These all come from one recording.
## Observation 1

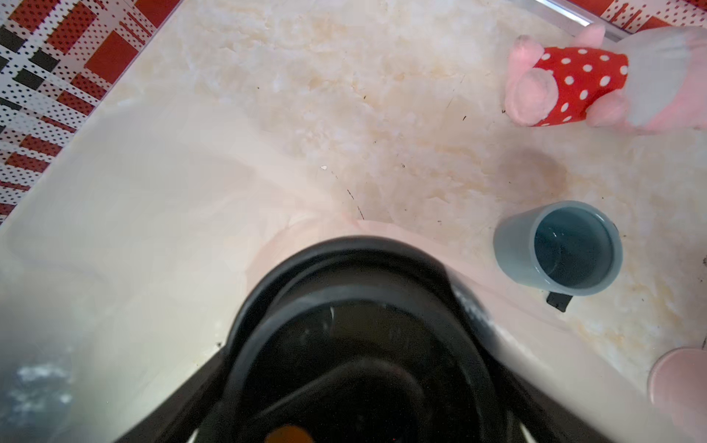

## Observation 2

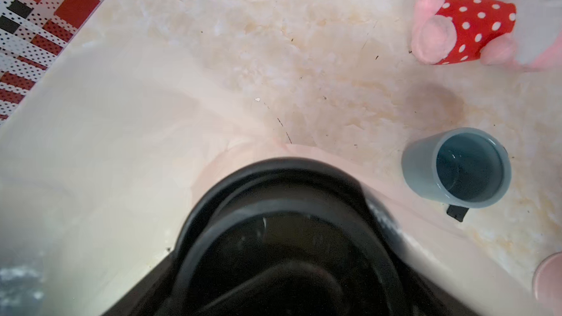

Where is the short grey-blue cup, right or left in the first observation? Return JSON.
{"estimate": "right"}

